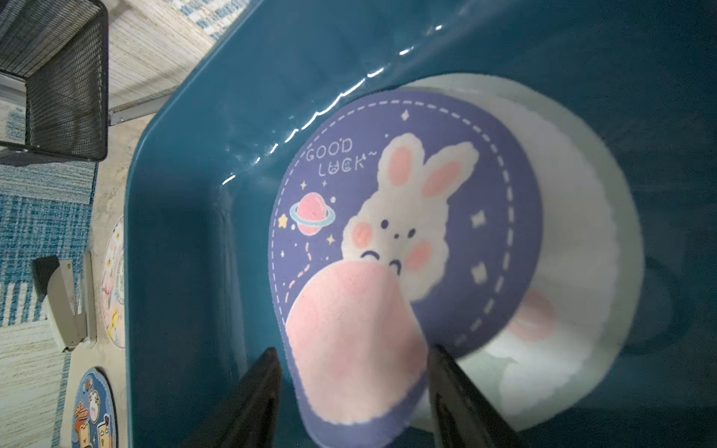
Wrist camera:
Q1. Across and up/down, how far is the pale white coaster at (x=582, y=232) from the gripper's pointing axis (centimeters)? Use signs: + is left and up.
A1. [-9.6, 3.7]

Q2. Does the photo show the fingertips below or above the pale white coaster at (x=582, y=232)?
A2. below

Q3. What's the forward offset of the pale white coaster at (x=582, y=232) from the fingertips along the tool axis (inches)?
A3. 1.3

